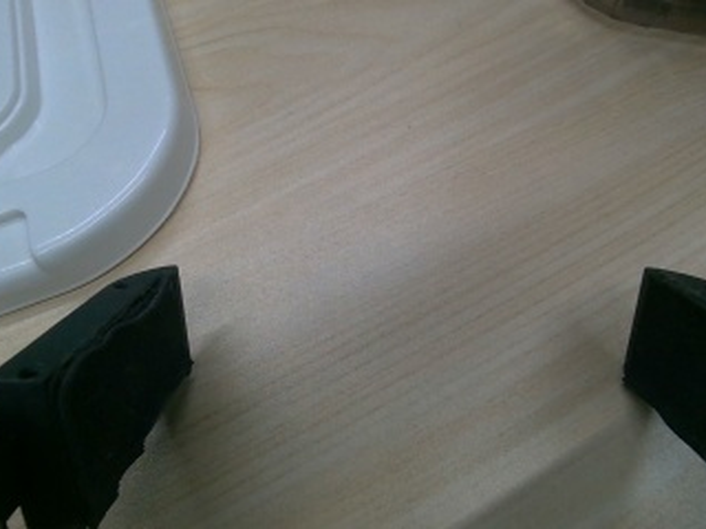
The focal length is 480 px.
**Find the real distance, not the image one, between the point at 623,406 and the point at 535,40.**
0.107 metres

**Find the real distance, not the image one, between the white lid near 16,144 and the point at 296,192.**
0.070 metres

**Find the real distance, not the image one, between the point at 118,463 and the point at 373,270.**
0.063 metres

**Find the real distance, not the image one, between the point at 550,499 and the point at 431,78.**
0.109 metres

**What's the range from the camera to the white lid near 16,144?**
0.119 metres

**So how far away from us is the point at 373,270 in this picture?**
0.110 metres

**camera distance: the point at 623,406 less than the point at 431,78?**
Yes

